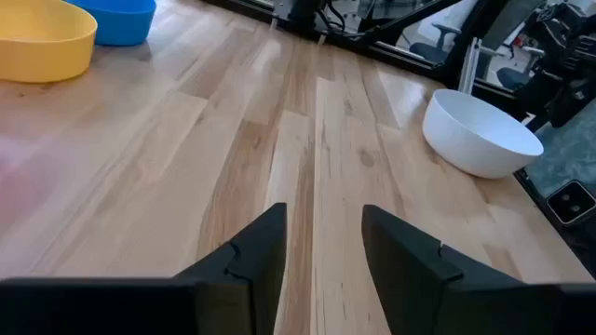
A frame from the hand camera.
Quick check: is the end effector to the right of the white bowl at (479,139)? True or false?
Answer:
false
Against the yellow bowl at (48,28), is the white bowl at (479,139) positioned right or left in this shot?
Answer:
right
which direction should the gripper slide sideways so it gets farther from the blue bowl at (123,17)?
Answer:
right
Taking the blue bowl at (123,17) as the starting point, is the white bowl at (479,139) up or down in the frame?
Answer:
down
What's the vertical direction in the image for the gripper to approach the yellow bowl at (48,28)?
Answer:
up
